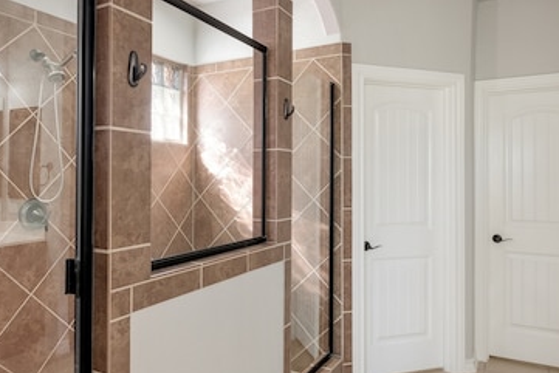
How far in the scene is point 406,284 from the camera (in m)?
3.15

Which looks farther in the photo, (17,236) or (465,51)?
(465,51)

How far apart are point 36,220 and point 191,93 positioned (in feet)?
2.82

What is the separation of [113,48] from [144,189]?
1.32 feet

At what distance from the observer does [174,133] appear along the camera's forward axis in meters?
1.79

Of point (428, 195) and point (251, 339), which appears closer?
point (251, 339)

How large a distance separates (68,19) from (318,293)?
6.75 feet

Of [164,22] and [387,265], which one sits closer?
[164,22]

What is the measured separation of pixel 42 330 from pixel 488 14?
3.44 metres

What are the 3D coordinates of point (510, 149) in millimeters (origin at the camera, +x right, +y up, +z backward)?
(1635, 268, -3387)

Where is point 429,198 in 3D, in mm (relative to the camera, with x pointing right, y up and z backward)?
(1013, -82, -3205)

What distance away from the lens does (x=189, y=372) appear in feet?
4.97

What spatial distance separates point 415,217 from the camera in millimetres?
3165

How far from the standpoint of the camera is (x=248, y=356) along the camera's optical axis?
184cm

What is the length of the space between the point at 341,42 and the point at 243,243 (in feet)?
5.16

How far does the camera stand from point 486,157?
11.1 feet

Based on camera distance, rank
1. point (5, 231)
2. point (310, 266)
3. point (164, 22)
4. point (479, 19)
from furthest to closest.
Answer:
point (479, 19) > point (310, 266) > point (5, 231) > point (164, 22)

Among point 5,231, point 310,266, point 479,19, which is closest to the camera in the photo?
point 5,231

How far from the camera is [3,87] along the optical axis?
1956 mm

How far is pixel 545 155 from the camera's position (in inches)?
129

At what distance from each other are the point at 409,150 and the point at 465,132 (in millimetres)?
415

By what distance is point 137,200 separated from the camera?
1298mm

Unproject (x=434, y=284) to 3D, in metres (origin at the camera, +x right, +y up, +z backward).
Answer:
(1.04, -0.66, -3.21)
